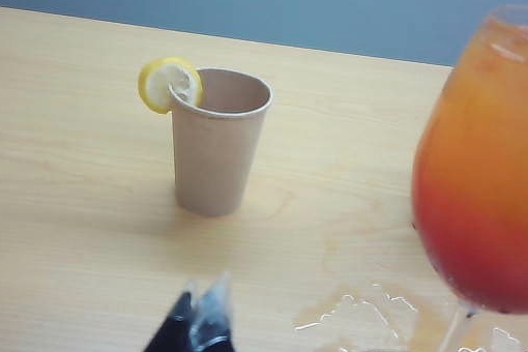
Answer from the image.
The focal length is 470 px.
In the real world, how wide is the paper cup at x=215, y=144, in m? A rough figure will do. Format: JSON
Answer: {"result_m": 0.06}
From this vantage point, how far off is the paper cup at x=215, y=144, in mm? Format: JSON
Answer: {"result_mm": 314}
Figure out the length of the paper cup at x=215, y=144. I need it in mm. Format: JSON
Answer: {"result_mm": 111}
